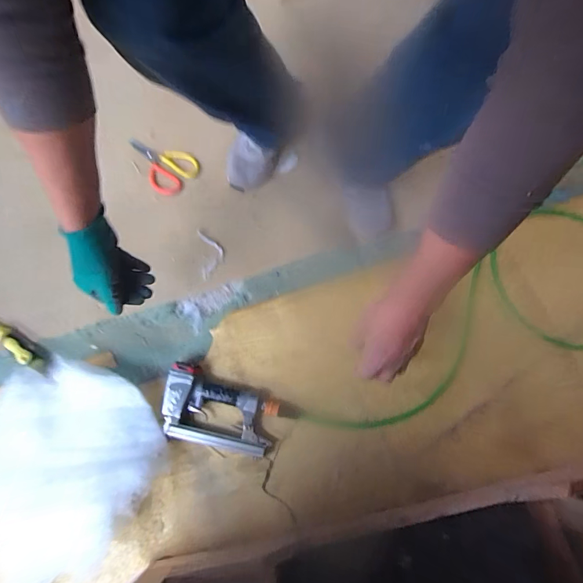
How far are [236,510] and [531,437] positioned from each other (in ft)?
1.716

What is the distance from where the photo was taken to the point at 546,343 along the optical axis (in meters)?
0.688

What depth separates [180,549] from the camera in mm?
567

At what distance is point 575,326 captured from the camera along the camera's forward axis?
69.1cm

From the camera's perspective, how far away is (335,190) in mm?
710

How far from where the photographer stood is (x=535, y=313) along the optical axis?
2.299ft

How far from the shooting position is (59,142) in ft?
1.194

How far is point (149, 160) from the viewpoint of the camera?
79.8 centimetres

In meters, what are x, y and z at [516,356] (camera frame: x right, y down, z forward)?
(0.439, 0.126, 0.676)

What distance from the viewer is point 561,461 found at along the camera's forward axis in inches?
22.41

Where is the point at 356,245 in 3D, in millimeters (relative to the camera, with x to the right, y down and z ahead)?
(136, -96, 722)

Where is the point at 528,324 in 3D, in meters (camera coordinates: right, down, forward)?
(0.479, 0.067, 0.698)

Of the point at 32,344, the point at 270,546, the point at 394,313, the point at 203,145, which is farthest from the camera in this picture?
the point at 203,145

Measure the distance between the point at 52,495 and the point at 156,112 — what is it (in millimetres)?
774

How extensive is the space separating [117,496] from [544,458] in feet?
2.281

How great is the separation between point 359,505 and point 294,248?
1.582 feet

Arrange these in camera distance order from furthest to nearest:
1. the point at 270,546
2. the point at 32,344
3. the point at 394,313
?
the point at 32,344
the point at 270,546
the point at 394,313

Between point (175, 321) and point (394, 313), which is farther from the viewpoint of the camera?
point (175, 321)

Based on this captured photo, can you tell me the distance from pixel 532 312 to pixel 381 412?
1.230ft

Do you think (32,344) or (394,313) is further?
(32,344)

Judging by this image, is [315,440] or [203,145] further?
[203,145]

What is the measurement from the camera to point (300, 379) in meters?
0.667

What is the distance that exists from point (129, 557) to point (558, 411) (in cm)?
78.3
